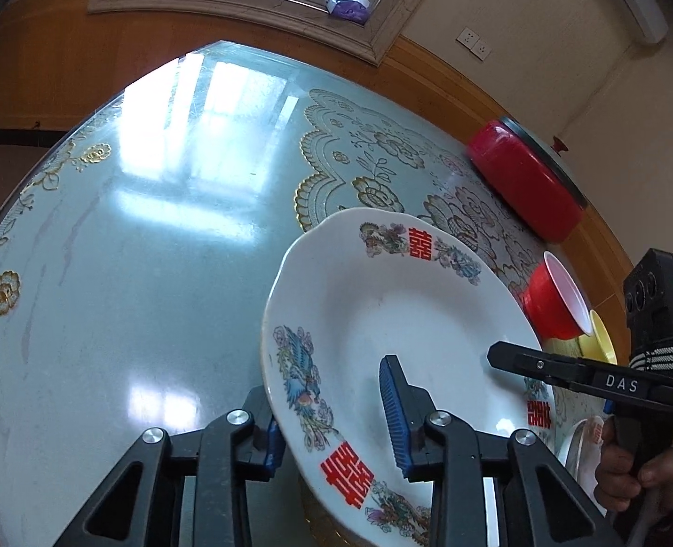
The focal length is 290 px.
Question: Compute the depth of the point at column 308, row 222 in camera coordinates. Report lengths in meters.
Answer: 0.204 m.

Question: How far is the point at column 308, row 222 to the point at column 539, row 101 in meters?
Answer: 1.643 m.

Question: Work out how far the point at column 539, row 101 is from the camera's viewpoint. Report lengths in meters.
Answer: 1.047 m.

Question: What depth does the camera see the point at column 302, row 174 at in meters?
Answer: 0.237 m.

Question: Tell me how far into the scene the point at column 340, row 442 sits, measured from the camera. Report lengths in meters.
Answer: 0.092 m.

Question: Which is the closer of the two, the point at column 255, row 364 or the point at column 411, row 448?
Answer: The point at column 411, row 448.

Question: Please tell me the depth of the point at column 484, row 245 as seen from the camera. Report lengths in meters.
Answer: 0.331 m.

